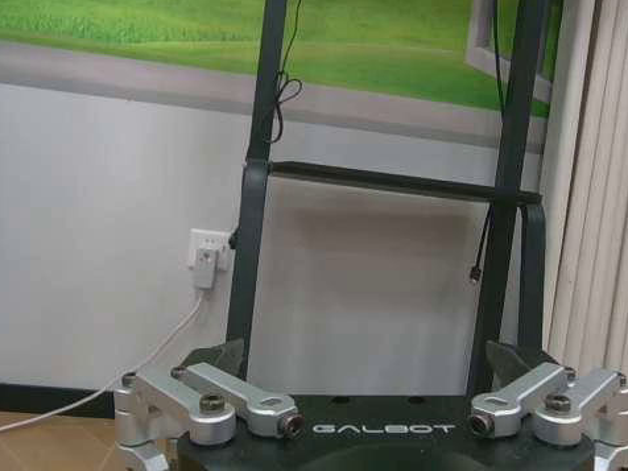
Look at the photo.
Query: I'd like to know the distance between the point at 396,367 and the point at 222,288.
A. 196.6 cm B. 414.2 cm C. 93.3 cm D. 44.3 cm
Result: D. 44.3 cm
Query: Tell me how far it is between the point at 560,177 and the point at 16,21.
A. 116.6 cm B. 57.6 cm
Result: A. 116.6 cm
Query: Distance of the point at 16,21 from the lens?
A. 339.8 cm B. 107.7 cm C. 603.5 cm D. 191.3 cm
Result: B. 107.7 cm
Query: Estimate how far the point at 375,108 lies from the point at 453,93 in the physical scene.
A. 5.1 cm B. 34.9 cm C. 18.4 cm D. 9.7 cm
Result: C. 18.4 cm
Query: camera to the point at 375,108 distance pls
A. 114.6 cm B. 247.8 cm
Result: A. 114.6 cm
